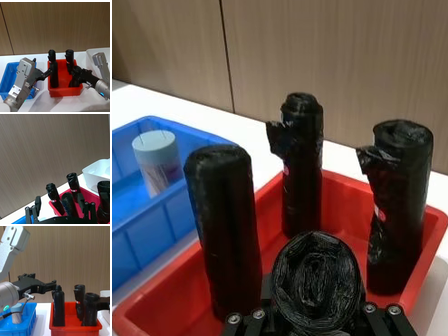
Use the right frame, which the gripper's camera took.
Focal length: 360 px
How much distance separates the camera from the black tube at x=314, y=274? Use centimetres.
14.0 centimeters

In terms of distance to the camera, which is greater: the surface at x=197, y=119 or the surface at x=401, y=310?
the surface at x=197, y=119

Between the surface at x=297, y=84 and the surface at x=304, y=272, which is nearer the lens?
the surface at x=304, y=272

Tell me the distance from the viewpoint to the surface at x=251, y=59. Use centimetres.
60.4 centimeters

